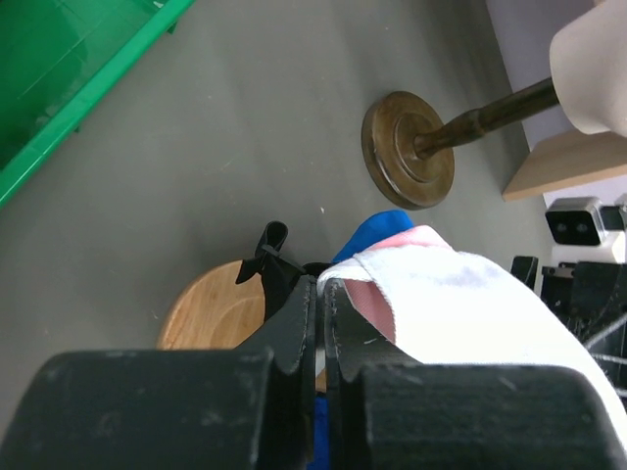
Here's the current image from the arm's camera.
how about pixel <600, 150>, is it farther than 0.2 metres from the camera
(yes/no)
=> yes
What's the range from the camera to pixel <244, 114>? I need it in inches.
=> It's about 14.8 inches away.
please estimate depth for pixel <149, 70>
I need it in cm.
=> It's roughly 32.7 centimetres from the lens.
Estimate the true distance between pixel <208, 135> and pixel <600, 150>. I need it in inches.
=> Approximately 22.9 inches.
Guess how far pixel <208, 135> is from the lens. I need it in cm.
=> Roughly 35.0 centimetres from the viewpoint.
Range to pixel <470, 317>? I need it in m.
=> 0.143 metres, roughly.
